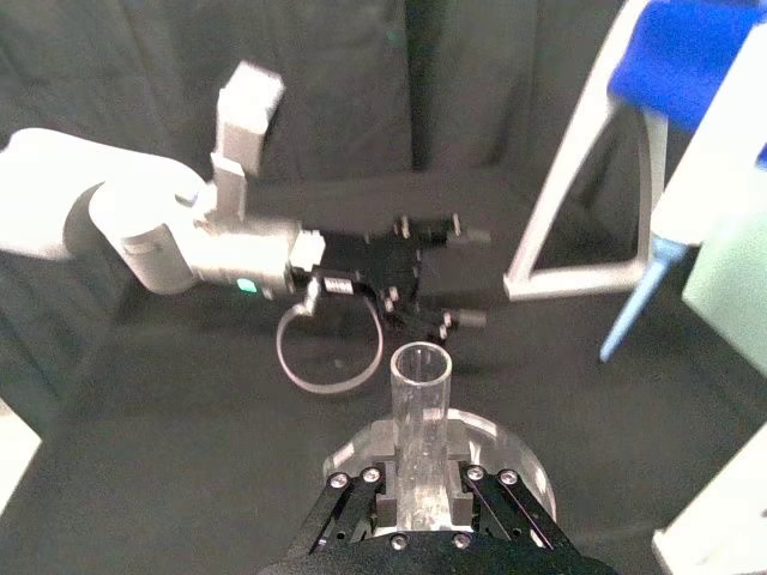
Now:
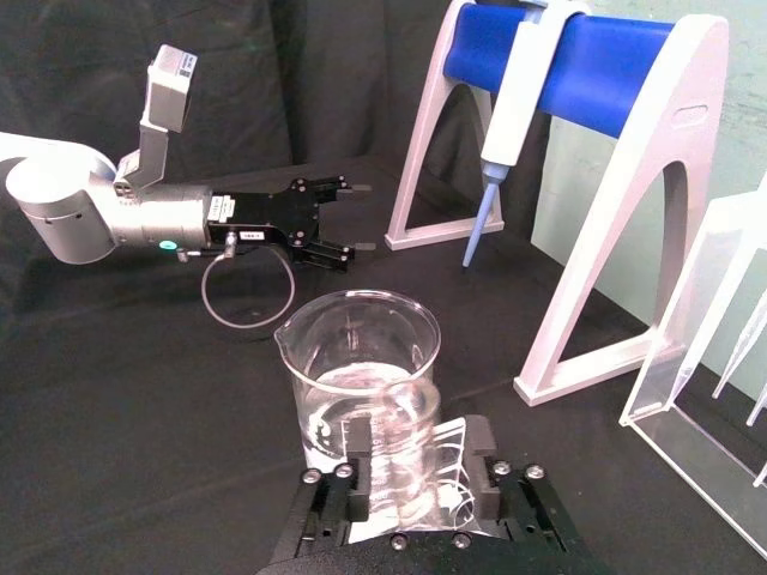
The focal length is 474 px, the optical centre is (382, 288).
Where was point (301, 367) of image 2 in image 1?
hidden
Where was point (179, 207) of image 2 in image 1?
[261, 246]
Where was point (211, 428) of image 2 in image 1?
[263, 515]
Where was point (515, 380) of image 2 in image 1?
[656, 535]
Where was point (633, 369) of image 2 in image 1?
out of view
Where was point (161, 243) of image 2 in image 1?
[240, 284]
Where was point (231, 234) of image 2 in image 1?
[315, 284]
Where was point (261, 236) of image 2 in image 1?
[350, 289]
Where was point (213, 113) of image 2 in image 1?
[334, 114]
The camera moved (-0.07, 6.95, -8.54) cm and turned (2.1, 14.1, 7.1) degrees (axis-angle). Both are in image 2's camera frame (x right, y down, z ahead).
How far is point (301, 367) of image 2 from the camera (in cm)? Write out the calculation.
Same point in image 1: hidden, so can't triangulate
Depth by eye: about 29.6 cm
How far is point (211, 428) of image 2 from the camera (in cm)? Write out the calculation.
Same point in image 1: (263, 515)
Lens distortion: small
Without the rotation = (263, 515) rotated by (-2.1, -14.1, -7.1) degrees = (159, 582)
Shift in y = 582 - 428 = 154 px
Pixels from centre = 582 - 288 = 294 px
Depth = (focal length * move down - pixels from centre * move ahead) / shift = (474 * 6.95 - 294 * (-8.54)) / 154 = (3294.3 - (-2510.76)) / 154 = 5805.06 / 154 = 37.7 cm
